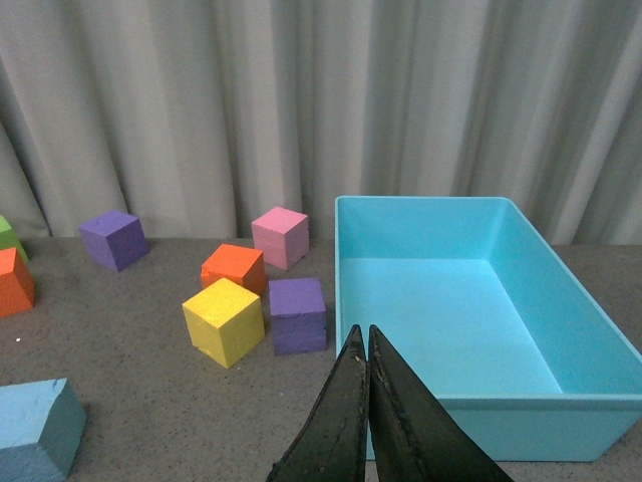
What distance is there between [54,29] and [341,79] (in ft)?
1.191

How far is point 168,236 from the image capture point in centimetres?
66.5

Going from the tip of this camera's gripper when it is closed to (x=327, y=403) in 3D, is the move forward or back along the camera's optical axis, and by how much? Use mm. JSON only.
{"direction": "back", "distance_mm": 29}

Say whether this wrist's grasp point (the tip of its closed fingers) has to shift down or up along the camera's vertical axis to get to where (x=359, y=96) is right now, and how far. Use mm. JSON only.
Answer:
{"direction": "up", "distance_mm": 228}

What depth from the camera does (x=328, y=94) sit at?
58.0 centimetres

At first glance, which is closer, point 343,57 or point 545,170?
point 343,57

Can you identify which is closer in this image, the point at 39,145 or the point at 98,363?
the point at 98,363

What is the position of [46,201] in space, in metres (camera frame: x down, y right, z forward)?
(-0.071, -0.438, 0.630)

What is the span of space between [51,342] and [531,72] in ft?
2.332

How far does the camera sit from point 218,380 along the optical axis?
16.25 inches

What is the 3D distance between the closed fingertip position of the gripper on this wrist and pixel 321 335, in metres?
0.342

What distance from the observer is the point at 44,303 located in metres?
0.521

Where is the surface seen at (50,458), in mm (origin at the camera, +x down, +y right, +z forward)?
(165, -211, 308)

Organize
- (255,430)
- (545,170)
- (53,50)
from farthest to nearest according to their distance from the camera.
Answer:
(545,170)
(53,50)
(255,430)

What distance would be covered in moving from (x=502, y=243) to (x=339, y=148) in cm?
27.3

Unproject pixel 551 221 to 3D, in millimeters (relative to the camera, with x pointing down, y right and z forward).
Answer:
(-42, 389, 672)

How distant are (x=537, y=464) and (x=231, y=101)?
1.846 feet

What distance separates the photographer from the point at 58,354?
44.5cm

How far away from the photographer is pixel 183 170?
1.923 ft

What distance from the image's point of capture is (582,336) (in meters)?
0.372

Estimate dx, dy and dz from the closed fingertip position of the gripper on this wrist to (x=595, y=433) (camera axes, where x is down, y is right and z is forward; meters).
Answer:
(0.123, 0.205, 0.207)

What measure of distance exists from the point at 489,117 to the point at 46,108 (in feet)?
2.062

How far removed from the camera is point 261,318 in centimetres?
44.3

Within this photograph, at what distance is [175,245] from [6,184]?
0.854 feet

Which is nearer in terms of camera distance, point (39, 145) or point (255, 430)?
point (255, 430)

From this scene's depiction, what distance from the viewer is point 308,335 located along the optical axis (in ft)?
1.414

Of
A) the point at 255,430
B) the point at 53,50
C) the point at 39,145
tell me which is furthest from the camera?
the point at 39,145
